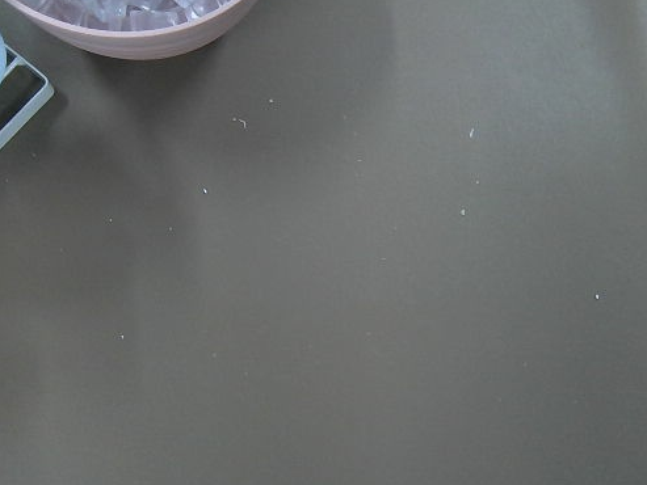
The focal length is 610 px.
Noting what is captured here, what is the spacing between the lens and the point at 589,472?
417mm

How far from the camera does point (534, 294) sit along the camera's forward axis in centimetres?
43.4

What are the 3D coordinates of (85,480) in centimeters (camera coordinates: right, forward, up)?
(-14.8, 37.3, -14.8)

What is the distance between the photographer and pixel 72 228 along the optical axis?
0.398 m

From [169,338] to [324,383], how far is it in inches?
4.17

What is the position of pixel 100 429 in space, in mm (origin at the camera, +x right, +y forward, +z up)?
(-140, 379, -118)

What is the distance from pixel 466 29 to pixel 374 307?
8.66 inches

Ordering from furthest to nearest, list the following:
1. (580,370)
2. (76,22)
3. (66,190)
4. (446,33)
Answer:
(446,33)
(580,370)
(66,190)
(76,22)

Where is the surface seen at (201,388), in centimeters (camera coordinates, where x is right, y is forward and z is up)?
(-7.9, 39.1, -9.5)

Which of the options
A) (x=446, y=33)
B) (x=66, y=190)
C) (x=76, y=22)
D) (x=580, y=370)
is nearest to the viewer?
(x=76, y=22)

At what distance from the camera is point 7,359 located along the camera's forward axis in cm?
37.8

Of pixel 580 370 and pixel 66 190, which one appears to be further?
pixel 580 370

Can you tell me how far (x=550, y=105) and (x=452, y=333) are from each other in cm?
18.8

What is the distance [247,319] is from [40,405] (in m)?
0.140

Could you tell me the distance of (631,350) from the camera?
17.18 inches

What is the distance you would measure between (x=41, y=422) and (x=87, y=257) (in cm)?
10.7

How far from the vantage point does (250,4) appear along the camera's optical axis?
1.227ft

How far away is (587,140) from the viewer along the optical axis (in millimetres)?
460

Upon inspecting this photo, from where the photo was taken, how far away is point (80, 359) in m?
0.384

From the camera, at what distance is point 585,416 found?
1.390 feet

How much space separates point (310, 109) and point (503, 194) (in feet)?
0.496

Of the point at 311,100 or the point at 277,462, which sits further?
the point at 311,100

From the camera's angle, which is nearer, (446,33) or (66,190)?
(66,190)
